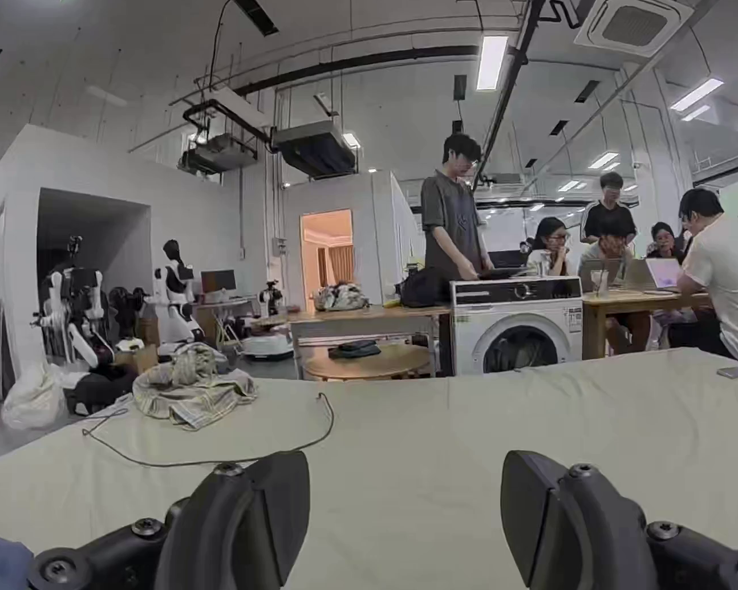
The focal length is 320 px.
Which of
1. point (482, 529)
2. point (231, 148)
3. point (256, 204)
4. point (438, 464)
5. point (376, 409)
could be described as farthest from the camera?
point (256, 204)

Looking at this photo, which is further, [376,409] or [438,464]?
[376,409]

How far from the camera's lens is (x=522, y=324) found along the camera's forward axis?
4.195 ft

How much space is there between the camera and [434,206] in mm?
1848

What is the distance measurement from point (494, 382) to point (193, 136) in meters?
6.404

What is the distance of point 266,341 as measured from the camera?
3802mm

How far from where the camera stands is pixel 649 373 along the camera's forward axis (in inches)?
26.51

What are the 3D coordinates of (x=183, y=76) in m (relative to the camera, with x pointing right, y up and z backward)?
(-3.628, 4.176, -4.706)

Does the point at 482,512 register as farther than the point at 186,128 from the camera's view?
No

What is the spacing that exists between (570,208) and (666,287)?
281.47 inches

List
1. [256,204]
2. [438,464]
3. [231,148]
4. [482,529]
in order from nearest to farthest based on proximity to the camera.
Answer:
[482,529] → [438,464] → [231,148] → [256,204]

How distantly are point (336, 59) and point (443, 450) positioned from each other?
6285mm

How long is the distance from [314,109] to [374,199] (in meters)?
2.645

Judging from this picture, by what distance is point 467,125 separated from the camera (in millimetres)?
7288

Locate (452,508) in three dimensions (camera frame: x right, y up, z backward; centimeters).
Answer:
(10.4, -27.9, -35.3)

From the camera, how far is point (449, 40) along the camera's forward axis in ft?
13.394

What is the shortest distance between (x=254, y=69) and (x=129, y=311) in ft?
13.614

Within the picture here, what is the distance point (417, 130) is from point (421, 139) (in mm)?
243

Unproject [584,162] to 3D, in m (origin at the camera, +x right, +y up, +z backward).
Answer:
(5.308, 3.438, -6.509)

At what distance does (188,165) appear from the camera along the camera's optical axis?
5207 millimetres

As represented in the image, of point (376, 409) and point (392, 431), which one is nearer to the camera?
point (392, 431)

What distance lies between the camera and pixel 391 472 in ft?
1.518

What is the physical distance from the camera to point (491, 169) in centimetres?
795.1
